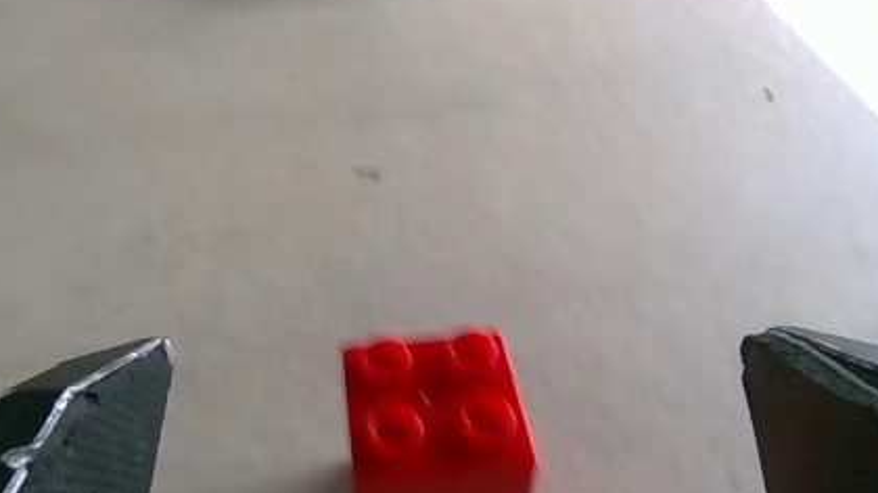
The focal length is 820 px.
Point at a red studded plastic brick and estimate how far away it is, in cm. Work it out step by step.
Position in the image: (440, 437)
Edges: (355, 464), (534, 448)
Apparent size = √((534 - 355)² + (464 - 448)²) = 180 px
True size ≈ 3.0 cm
Distance from the camera = focal length × true size / apparent size = 820 × 3.0 / 180 = 13.7 cm
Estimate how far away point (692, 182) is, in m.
0.241
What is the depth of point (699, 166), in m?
0.247
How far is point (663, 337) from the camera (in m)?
0.197
